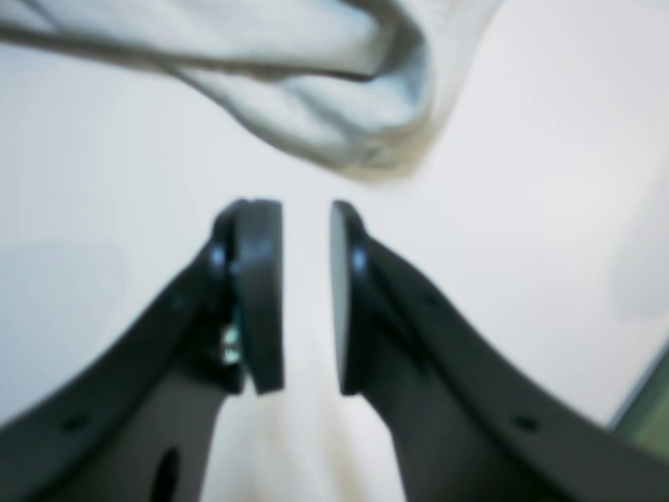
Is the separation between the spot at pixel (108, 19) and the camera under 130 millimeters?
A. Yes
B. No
B. No
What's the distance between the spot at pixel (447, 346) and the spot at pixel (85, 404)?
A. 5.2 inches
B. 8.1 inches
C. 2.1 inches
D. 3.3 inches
C. 2.1 inches
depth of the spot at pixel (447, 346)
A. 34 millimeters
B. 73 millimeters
B. 73 millimeters
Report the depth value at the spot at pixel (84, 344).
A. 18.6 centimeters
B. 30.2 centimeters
A. 18.6 centimeters
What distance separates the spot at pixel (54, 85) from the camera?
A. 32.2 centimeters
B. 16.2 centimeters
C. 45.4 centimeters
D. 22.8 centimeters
B. 16.2 centimeters
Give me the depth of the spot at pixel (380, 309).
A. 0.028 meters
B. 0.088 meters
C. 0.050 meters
B. 0.088 meters
